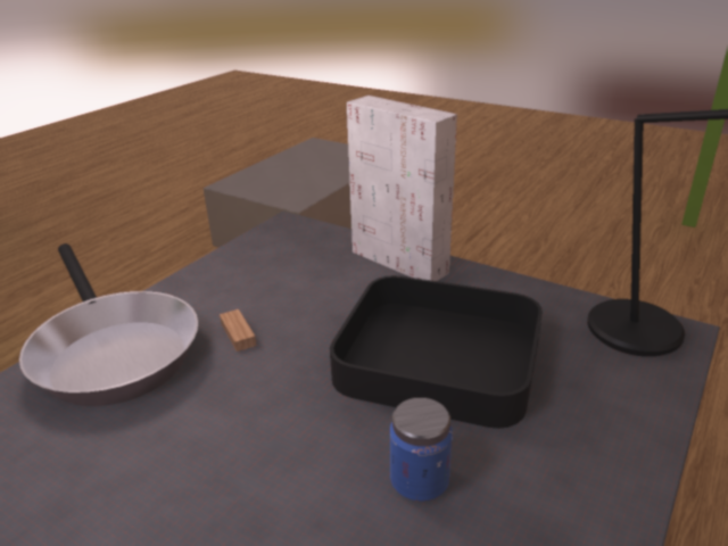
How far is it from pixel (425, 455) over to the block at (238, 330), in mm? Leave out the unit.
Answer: 402
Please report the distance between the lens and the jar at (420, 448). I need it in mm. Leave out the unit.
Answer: 636
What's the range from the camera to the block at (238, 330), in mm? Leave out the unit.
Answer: 933
